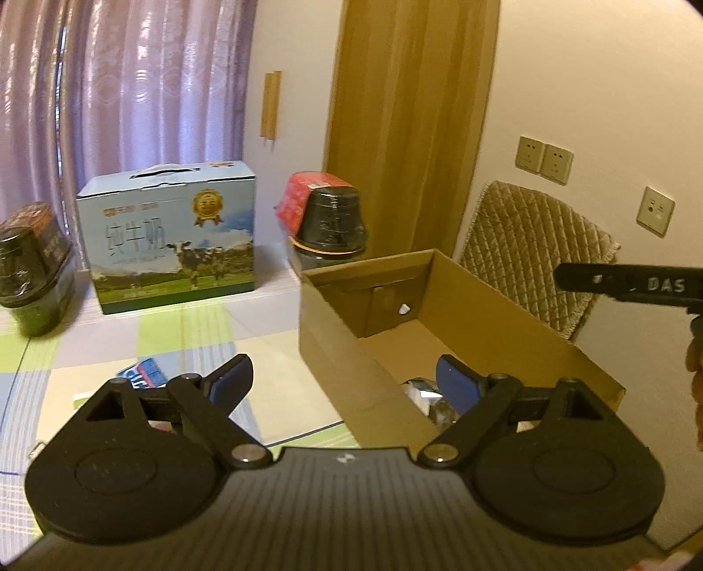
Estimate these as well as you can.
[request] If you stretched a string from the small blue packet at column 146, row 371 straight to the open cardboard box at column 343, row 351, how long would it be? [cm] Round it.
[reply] 21 centimeters
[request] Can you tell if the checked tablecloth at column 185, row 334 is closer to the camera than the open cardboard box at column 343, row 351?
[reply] no
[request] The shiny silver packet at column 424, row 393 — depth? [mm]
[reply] 328 millimeters
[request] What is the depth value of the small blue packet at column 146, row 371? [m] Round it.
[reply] 0.30 meters
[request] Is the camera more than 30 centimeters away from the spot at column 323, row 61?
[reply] yes
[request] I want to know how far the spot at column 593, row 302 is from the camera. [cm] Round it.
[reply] 64 centimeters
